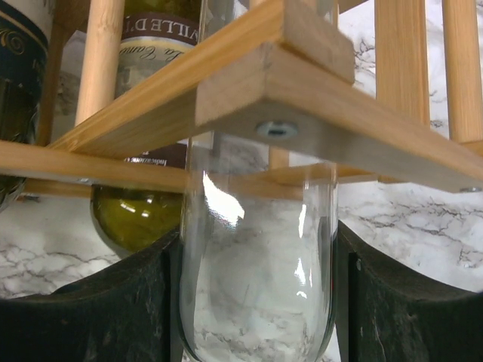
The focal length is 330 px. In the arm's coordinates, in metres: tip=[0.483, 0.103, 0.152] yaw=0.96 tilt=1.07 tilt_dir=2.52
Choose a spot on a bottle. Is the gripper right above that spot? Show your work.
Bottle: pixel (1, 28)
Where the gripper would land: (263, 224)
Offset right in the picture ≈ -0.105 m
Offset up in the picture ≈ 0.078 m
Picture right, in the arm's axes = (cos(yaw), sin(yaw)) = (cos(0.96), sin(0.96)) = (0.574, 0.819)
Picture up, in the arm's axes = (-sin(yaw), cos(yaw)) = (-0.819, 0.574)
Move = offset right × picture right + offset up × picture up = -0.105 × (0.574, 0.819) + 0.078 × (-0.819, 0.574) = (-0.124, -0.041) m
Target = tip + move = (0.483, 0.103) + (-0.124, -0.041) = (0.359, 0.062) m
Distance to move = √((-0.124)² + (-0.041)²) = 0.131 m
Lined up (within 0.02 m)? 0.131 ≥ 0.02, so no
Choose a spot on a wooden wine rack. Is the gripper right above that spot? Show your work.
Wooden wine rack: pixel (267, 72)
Where the gripper would land: (263, 224)
Offset right in the picture ≈ 0.005 m
Offset up in the picture ≈ 0.013 m
Picture right, in the arm's axes = (cos(yaw), sin(yaw)) = (cos(0.96), sin(0.96)) = (0.574, 0.819)
Picture up, in the arm's axes = (-sin(yaw), cos(yaw)) = (-0.819, 0.574)
Move = offset right × picture right + offset up × picture up = 0.005 × (0.574, 0.819) + 0.013 × (-0.819, 0.574) = (-0.008, 0.012) m
Target = tip + move = (0.483, 0.103) + (-0.008, 0.012) = (0.475, 0.115) m
Distance to move = √((-0.008)² + 0.012²) = 0.014 m
Lined up (within 0.02 m)? 0.014 < 0.02, so yes
